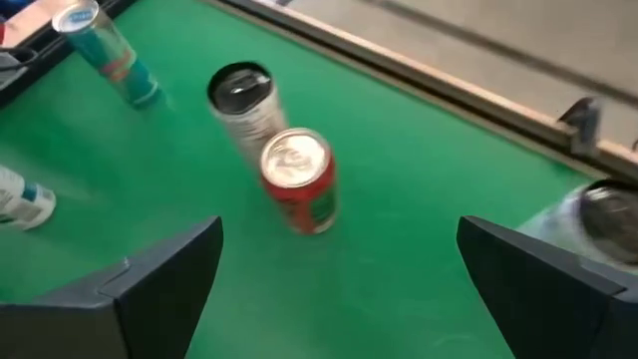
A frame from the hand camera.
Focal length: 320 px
Prompt: Please determine how far apart the black-topped can at pixel column 242, row 94 and the white can at pixel column 27, row 200 are. Tell me briefly.
Response: Around 31.7 cm, point to point.

Prompt: Before I do anything, I need to know how wide the black-topped can at pixel column 242, row 94 is. Tell me briefly.
Response: Around 7.2 cm, I'd say.

Prompt: Is the red can at pixel column 297, row 159 small enough across to fit a 4 cm opening?
Response: no

